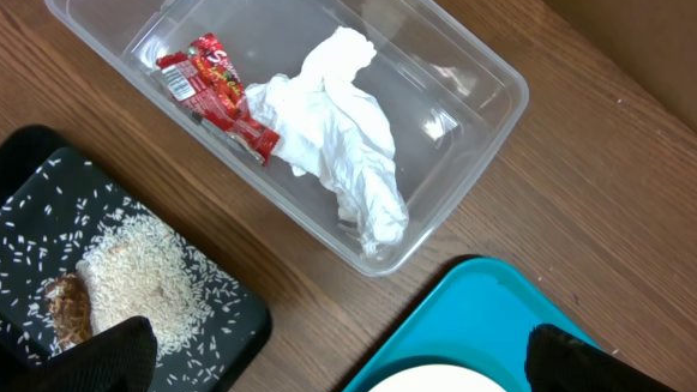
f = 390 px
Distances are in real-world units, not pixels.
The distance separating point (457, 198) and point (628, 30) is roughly 28.1 cm.
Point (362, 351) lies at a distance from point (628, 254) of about 28.7 cm.
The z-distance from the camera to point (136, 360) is 8.6 cm.
